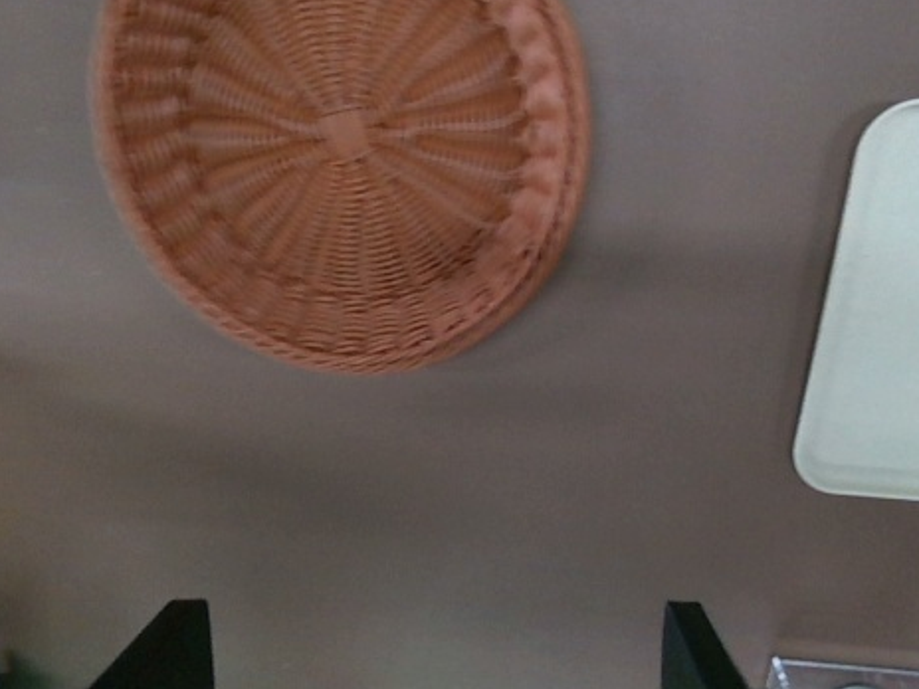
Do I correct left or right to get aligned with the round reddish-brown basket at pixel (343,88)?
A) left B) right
A)
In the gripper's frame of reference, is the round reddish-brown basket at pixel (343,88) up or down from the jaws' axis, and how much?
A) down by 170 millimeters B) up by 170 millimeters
B)
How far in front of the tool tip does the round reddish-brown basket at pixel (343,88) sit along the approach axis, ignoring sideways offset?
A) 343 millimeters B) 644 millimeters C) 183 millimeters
A)
